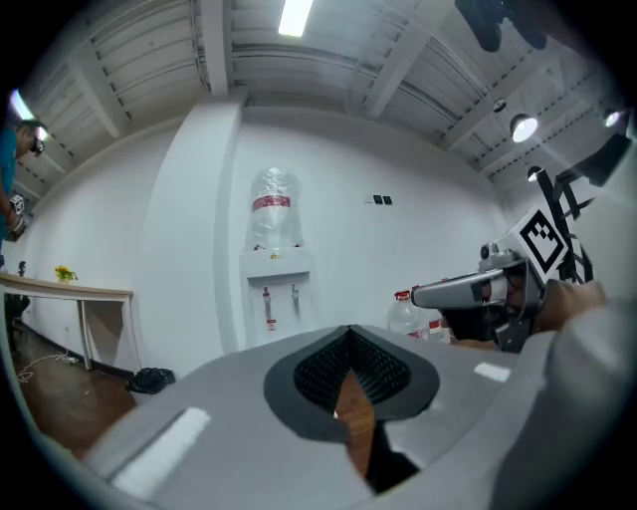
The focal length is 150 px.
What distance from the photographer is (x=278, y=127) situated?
1.32 meters

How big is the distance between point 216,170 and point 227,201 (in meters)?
0.23

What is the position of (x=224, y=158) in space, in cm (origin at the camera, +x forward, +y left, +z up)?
(84.5, 68.7, 66.9)

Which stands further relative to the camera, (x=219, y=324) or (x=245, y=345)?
(x=245, y=345)

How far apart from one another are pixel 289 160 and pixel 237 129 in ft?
2.05

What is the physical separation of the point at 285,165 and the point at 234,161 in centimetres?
46.6

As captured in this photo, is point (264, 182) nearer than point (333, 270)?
Yes

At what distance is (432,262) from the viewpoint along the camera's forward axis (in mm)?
1400

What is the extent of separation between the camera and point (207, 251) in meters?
0.69

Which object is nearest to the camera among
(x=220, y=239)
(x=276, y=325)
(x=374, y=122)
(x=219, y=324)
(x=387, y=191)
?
(x=276, y=325)

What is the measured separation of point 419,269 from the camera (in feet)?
4.36

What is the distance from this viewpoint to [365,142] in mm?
1585

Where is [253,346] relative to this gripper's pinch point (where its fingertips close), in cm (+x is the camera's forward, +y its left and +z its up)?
(37.0, 26.4, -29.4)

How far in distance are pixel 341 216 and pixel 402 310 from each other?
0.88 meters

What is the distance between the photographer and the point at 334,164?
136.8cm

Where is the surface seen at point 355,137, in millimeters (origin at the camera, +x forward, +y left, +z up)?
(1563, -422, 1433)

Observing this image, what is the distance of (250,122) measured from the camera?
1.25 metres

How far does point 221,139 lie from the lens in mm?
854

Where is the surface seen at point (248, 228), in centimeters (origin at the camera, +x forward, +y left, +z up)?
(69.9, 36.7, 12.4)

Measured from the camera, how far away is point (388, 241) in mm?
1304

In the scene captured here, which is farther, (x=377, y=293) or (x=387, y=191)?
(x=387, y=191)

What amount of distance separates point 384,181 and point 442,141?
2.50 meters

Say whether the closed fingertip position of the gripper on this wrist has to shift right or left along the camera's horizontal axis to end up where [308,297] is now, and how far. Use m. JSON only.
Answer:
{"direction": "left", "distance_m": 0.065}

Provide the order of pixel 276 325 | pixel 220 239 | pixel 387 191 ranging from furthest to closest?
pixel 387 191 → pixel 220 239 → pixel 276 325

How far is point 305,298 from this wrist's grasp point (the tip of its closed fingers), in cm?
51.7

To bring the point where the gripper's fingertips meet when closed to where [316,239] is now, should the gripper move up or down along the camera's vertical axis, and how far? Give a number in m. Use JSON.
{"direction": "up", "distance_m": 0.159}

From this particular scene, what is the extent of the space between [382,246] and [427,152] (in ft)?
7.36
